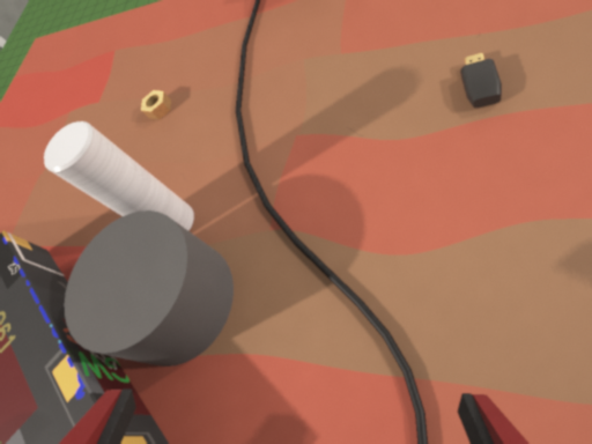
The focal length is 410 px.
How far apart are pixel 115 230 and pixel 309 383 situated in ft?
0.34

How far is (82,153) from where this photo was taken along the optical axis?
151 millimetres

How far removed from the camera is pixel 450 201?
16.7 cm

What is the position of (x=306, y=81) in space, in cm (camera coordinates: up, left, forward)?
(7.9, -0.6, 22.7)

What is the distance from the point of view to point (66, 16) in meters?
0.38

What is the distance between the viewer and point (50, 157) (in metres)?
0.16

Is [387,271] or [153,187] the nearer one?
[387,271]

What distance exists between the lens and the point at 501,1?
20.3 centimetres

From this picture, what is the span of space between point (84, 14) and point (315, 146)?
298mm

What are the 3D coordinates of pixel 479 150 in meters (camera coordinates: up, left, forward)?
(0.030, -0.078, 0.172)

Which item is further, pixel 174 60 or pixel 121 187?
pixel 174 60

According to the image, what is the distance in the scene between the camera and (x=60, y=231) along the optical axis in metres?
0.25

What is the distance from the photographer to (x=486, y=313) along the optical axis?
144 millimetres

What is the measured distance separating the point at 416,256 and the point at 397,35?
127mm

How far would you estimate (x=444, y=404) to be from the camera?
13.6 cm

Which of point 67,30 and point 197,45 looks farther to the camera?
point 67,30

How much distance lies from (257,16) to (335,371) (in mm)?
230
